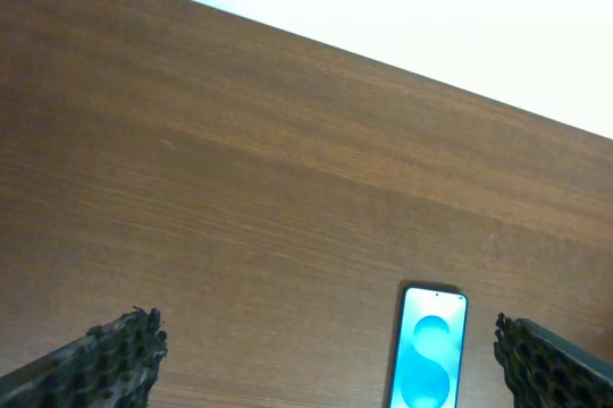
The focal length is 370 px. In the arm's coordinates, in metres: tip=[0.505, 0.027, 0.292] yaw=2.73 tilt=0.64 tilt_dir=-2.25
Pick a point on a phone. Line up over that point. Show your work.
Phone: at (434, 307)
Spot straight below the gripper: (281, 280)
Gap right in the image ≈ 0.170 m
Gap up in the image ≈ -0.029 m
Image right, in the arm's axes = (cos(yaw), sin(yaw)) = (cos(2.73), sin(2.73)) = (-0.916, 0.400)
Image up, in the arm's axes = (-sin(yaw), cos(yaw)) = (-0.400, -0.916)
Move = gap right * image right + gap up * image up = 0.170 * (-0.916, 0.400) + (-0.029) * (-0.400, -0.916) = (-0.144, 0.095) m
Goal = tip + move = (0.505, 0.027) + (-0.144, 0.095) = (0.361, 0.122) m
Distance to move = sqrt((-0.144)^2 + 0.095^2) = 0.173 m
Lined up already (within 0.02 m)? 0.173 >= 0.02, so no
